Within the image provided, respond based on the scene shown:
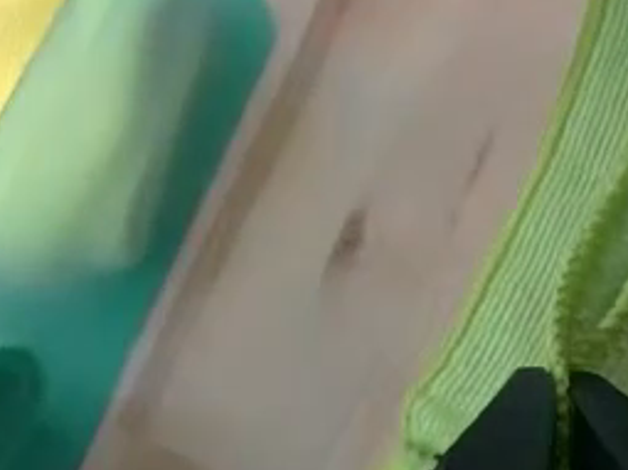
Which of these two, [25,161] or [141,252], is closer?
[25,161]

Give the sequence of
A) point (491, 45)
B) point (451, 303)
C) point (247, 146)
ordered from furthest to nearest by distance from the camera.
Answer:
1. point (247, 146)
2. point (491, 45)
3. point (451, 303)

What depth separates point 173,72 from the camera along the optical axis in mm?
235

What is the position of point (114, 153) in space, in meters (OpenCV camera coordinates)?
(-0.051, -0.021, 0.226)

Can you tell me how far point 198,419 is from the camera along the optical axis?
0.215 m

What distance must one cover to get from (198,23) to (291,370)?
103 millimetres

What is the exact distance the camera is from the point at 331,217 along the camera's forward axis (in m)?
0.220

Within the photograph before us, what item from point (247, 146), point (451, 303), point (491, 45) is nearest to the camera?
point (451, 303)

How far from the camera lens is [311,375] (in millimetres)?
203

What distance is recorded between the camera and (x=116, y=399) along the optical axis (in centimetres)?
23.3

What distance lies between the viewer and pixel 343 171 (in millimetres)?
225

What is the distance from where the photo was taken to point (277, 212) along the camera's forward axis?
23.1 cm

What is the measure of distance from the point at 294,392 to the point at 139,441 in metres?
0.047

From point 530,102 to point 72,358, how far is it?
138 millimetres

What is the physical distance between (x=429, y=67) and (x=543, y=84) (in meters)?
0.036

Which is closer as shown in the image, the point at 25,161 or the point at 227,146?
the point at 25,161

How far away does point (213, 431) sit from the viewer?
0.211 meters

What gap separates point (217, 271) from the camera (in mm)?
233

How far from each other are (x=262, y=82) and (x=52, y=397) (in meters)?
0.108

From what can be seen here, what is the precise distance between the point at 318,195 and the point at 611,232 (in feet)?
0.391

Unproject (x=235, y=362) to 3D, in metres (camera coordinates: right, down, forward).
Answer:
(-0.020, 0.034, 0.217)

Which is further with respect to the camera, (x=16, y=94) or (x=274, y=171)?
(x=274, y=171)

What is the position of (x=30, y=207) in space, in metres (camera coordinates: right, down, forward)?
(-0.066, -0.006, 0.210)
